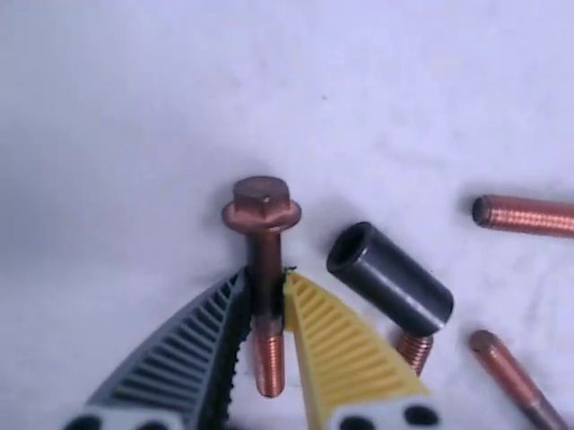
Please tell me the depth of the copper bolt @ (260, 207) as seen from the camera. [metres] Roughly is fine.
0.10 m, roughly.
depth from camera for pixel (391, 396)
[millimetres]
It's roughly 82 mm from the lens.
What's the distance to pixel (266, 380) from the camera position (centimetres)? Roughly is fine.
It's about 13 cm away.
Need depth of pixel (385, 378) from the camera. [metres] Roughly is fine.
Its depth is about 0.09 m.
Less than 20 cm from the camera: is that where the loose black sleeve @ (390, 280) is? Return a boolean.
true
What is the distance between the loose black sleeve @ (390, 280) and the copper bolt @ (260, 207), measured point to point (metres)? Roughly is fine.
approx 0.04 m
